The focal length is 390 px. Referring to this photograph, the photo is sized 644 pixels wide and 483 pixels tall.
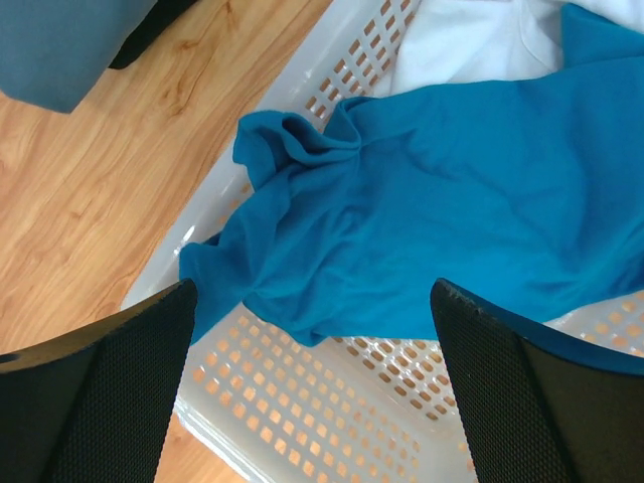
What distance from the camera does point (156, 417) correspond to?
0.114 metres

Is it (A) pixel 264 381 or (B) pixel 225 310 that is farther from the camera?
(A) pixel 264 381

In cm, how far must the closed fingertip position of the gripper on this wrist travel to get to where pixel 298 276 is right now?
7.8

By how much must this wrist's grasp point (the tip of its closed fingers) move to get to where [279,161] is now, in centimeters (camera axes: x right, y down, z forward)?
(-1.6, -5.5, 2.2)

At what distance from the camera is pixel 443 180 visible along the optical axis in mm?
203

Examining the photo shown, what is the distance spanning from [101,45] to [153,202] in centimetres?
11.9

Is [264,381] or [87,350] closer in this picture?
[87,350]

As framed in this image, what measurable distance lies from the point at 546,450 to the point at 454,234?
0.467 feet

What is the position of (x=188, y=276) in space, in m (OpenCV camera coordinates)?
(-0.054, 0.015, 0.164)

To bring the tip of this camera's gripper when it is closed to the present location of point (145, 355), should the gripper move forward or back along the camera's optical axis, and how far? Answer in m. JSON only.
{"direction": "back", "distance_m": 0.042}

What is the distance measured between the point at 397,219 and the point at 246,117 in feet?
0.343

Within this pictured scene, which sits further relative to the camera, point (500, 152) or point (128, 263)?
point (128, 263)

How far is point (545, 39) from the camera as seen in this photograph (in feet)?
0.681

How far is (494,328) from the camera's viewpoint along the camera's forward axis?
100 mm

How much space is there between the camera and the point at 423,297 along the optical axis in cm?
23.4

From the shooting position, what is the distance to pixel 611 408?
60 millimetres

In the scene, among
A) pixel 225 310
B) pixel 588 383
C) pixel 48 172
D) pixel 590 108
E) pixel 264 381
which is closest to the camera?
pixel 588 383

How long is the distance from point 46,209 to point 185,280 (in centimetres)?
24.4

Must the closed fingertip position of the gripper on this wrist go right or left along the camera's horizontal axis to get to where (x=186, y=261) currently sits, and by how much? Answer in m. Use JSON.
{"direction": "left", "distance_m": 0.054}

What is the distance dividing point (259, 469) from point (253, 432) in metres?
0.018

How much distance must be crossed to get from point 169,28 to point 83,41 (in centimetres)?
8.4

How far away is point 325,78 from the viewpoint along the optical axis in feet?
0.569

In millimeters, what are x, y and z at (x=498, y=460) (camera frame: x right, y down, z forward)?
(46, 56, 98)

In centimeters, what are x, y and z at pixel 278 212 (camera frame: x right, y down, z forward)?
(-1.7, -1.2, 17.4)

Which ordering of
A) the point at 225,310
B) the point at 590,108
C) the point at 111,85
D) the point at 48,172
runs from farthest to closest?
1. the point at 48,172
2. the point at 111,85
3. the point at 590,108
4. the point at 225,310

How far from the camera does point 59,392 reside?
0.235 ft

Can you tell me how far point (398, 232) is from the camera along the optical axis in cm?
21.3
